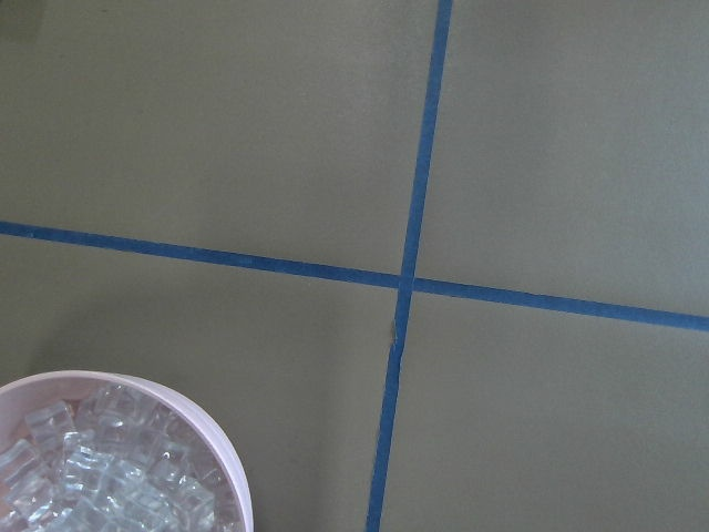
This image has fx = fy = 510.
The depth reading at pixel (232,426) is 37.7 cm.
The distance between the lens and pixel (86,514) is 31.8 cm.
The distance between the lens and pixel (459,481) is 36.7 cm.
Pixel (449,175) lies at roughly 37.9 cm from the camera.
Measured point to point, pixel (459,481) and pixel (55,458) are 27.4 cm apart.
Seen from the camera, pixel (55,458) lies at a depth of 33.5 cm.
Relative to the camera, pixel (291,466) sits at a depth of 37.3 cm.
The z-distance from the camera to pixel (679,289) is 36.5 cm.
